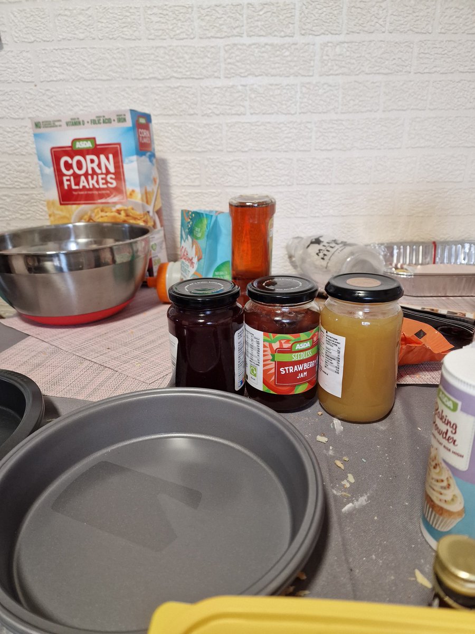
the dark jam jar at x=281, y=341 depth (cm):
42.7
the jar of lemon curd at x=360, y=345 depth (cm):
42.2
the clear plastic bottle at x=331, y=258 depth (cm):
75.8
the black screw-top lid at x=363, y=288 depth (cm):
40.6
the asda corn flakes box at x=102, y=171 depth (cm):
72.8
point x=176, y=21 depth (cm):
75.6
